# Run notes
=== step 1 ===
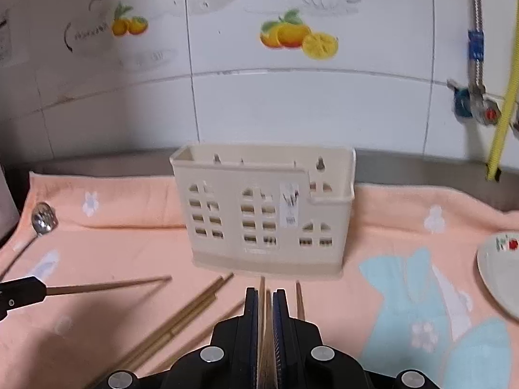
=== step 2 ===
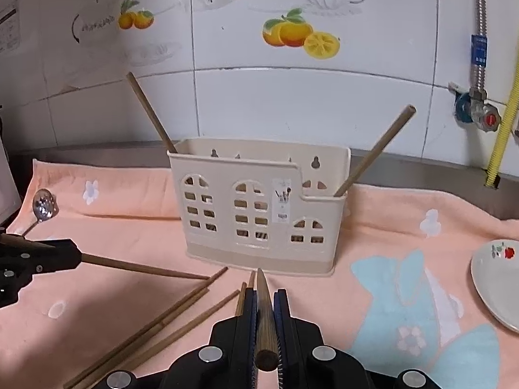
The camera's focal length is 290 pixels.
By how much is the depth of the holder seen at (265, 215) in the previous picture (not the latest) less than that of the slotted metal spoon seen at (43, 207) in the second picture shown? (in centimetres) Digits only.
15.4
